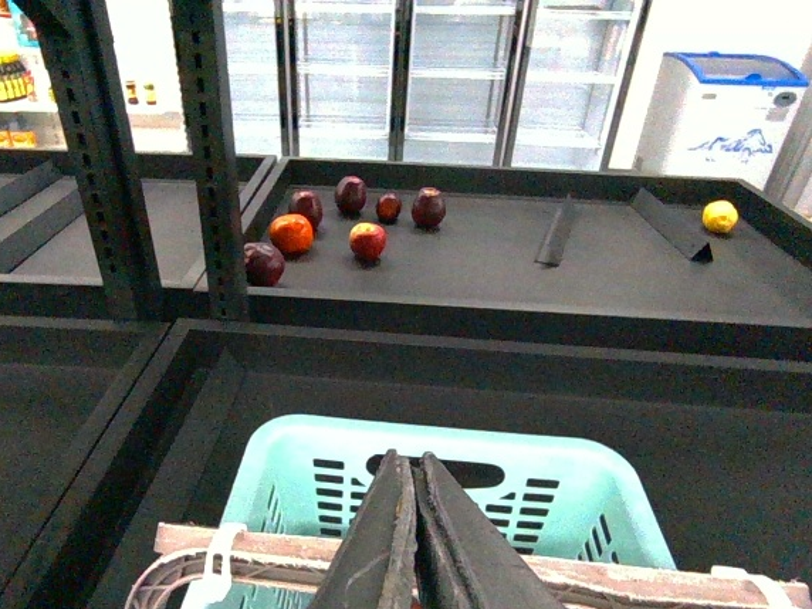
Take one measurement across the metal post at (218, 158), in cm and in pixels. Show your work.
Physical size ~ 4.8 cm
Opposite edges: (194, 161), (234, 157)
Size in the image = sqrt((234 - 194)**2 + (161 - 157)**2) = 40 px
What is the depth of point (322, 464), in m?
0.466
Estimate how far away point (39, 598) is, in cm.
46.6
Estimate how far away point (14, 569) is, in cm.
47.8
